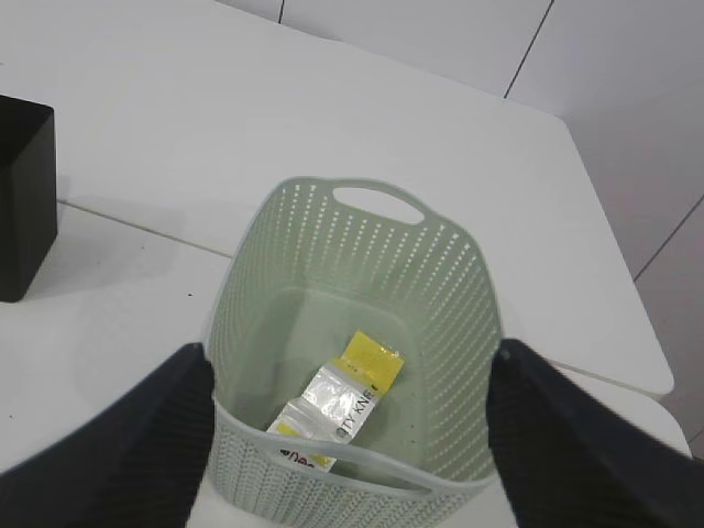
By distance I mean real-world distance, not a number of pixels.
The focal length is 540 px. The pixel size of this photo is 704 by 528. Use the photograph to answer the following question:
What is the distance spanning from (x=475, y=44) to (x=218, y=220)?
57.3 cm

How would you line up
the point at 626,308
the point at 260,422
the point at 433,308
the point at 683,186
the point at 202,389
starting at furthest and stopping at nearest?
the point at 683,186 > the point at 626,308 > the point at 433,308 > the point at 260,422 > the point at 202,389

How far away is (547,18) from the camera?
0.805m

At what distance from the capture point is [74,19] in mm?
679

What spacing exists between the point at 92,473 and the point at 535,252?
1.750 ft

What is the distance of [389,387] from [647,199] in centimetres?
78.5

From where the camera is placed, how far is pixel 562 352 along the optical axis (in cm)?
44.9

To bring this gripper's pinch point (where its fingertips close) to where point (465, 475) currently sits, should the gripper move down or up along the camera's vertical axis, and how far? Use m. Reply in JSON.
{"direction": "down", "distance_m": 0.093}

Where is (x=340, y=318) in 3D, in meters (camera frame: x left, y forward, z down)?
(0.010, 0.406, 0.057)

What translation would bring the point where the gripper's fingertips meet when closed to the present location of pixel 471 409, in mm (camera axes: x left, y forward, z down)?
(-68, 186, 69)

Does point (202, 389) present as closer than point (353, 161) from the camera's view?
Yes

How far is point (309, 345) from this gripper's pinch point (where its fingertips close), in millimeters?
260

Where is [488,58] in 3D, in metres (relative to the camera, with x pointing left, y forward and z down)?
(-0.213, 0.856, -0.290)

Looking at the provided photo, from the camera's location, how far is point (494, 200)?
61.9cm

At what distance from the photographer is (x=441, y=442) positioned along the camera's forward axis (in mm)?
323

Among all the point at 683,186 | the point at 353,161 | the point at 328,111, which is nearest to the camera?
the point at 353,161

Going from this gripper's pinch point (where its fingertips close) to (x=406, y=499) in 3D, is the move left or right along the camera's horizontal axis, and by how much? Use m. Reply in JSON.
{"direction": "right", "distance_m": 0.023}

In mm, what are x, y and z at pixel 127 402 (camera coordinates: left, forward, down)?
(38, 91, 27)

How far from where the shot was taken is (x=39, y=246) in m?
0.354

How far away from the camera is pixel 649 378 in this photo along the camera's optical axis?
1.483ft

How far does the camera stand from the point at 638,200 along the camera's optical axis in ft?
3.142

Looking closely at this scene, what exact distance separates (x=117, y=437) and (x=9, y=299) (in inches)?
12.26

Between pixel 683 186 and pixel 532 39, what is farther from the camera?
pixel 683 186

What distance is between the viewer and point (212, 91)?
0.633 metres

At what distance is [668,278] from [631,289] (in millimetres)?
585

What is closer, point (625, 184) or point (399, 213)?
point (399, 213)

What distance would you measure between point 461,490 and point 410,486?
0.026m
